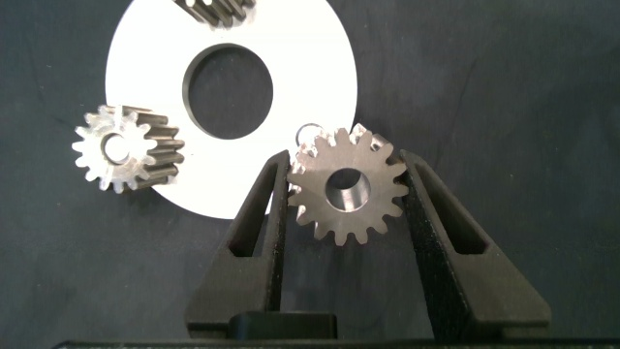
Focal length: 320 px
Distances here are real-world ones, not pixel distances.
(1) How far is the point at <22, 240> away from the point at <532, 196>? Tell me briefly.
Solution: Somewhere around 30.6 centimeters.
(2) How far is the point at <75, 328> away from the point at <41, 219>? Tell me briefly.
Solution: Somewhere around 7.4 centimeters.
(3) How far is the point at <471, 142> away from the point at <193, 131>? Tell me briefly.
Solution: Somewhere around 15.1 centimeters.
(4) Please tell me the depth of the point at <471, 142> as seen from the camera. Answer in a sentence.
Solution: That's 16.8 centimeters.
